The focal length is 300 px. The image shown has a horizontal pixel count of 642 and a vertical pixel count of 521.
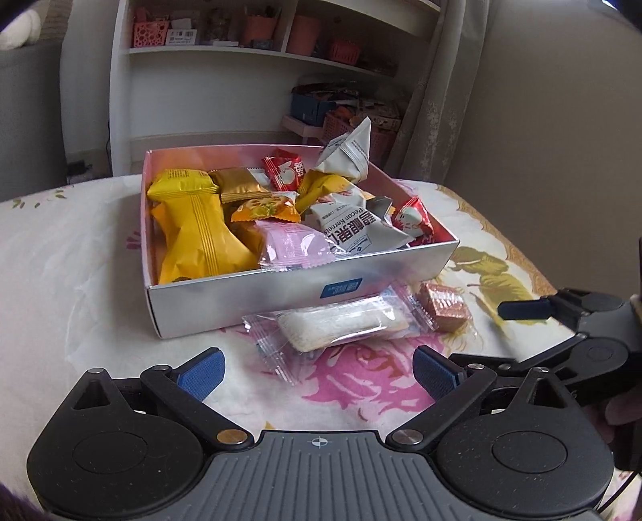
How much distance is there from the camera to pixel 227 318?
17.8 cm

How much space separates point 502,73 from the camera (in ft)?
2.184

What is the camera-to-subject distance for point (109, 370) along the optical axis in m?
0.141

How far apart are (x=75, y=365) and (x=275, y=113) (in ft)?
3.961

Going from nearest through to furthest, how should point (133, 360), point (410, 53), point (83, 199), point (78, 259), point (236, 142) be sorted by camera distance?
point (133, 360), point (78, 259), point (83, 199), point (410, 53), point (236, 142)

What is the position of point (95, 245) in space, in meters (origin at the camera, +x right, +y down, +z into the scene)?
(-0.195, -0.027, 0.203)

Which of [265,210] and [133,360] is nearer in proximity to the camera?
[133,360]

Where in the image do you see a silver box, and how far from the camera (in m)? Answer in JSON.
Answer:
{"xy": [257, 299], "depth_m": 0.177}

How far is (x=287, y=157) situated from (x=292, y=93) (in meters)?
0.976

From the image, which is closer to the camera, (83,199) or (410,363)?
(410,363)

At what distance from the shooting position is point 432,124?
0.756 meters

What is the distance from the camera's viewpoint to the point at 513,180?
29.94 inches

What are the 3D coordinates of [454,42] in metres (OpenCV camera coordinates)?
(0.380, -0.670, 0.590)

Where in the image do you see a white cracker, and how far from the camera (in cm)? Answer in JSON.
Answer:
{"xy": [333, 325], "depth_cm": 17.7}

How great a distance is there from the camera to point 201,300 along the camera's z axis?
0.515 feet

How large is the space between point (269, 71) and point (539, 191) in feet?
3.390

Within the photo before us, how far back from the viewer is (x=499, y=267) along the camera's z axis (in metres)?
0.339

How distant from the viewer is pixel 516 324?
0.265 m

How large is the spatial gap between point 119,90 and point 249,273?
2.411 ft
